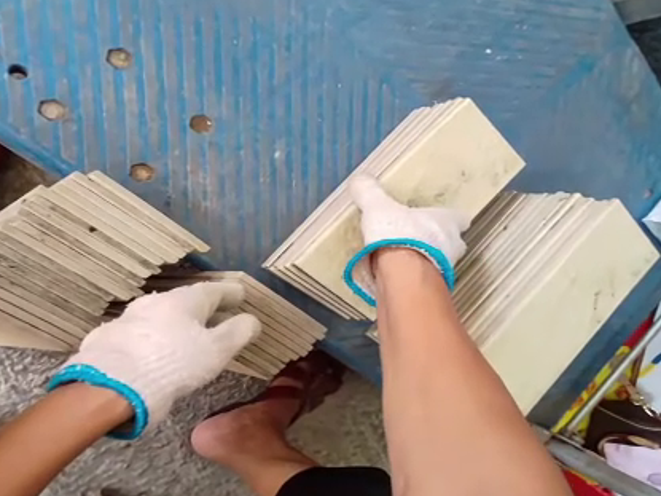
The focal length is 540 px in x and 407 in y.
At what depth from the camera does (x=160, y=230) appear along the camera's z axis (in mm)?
372

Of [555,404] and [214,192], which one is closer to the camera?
[214,192]

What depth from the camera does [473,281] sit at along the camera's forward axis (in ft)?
1.71

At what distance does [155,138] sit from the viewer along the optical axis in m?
0.40

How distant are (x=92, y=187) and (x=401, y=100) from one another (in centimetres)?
30.7

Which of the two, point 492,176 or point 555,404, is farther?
point 555,404

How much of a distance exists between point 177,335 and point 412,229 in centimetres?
18.7

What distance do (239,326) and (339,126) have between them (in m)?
0.27

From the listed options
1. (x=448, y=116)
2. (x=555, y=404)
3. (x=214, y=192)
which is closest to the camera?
(x=214, y=192)

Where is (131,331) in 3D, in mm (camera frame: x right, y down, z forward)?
(-113, 62, 293)

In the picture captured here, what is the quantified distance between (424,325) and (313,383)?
0.43 m

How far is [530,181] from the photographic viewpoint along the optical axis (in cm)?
62.1

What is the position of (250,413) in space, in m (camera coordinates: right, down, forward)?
(-0.100, 0.268, 0.655)

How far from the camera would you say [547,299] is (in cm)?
48.5

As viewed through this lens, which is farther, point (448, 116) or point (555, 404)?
point (555, 404)

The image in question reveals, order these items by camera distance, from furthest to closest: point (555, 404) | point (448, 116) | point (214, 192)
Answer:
1. point (555, 404)
2. point (448, 116)
3. point (214, 192)

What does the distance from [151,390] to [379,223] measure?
208mm

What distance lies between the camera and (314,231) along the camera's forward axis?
0.44 m

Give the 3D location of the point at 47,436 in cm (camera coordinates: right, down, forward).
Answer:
(-12.8, 11.2, 22.9)

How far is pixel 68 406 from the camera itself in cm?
24.3

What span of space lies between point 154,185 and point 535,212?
0.36 meters

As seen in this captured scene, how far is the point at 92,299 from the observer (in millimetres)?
366

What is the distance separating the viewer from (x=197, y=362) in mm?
289
